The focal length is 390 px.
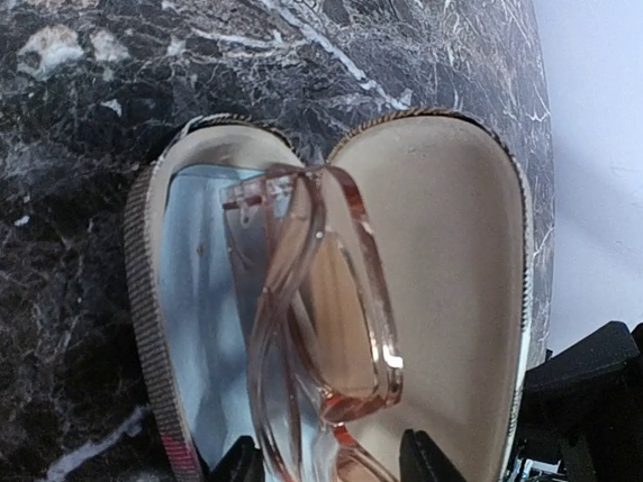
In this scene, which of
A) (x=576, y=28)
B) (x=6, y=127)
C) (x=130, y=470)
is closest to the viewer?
(x=6, y=127)

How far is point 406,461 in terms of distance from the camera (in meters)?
0.09

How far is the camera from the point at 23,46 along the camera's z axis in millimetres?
63

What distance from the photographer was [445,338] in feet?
0.32

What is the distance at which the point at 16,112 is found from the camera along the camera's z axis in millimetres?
65

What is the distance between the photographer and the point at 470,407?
0.09 m

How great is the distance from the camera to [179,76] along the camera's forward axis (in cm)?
9.5

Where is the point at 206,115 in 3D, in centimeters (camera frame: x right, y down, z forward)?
(-3.3, -3.6, 10.2)

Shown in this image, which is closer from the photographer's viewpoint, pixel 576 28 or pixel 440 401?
pixel 440 401

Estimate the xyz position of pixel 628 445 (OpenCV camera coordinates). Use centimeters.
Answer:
(12.0, 8.0, 10.2)

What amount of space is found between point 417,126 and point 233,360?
0.08 metres

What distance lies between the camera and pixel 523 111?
36.1 cm

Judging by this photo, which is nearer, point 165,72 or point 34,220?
point 34,220

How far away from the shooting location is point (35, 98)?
67 millimetres

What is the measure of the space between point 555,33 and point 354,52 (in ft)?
1.92

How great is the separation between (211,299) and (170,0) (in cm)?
8.5

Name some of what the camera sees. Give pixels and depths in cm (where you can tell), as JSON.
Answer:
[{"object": "pink clear-framed sunglasses", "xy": [323, 301]}, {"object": "beige lid", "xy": [458, 256], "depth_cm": 9.3}]

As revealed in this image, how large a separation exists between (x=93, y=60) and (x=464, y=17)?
0.26 meters
